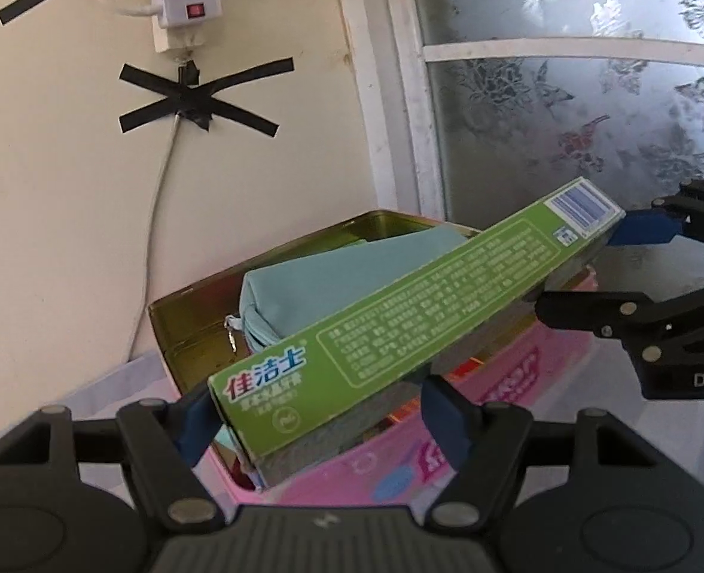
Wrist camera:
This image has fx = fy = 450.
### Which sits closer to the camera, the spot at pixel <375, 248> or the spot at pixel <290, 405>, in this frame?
the spot at pixel <290, 405>

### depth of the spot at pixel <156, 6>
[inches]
12.5 inches

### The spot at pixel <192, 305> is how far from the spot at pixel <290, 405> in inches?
13.5 inches

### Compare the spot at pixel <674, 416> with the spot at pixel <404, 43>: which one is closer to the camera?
the spot at pixel <674, 416>

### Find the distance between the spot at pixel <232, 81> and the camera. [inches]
17.7 inches

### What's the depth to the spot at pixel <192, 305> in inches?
17.1 inches

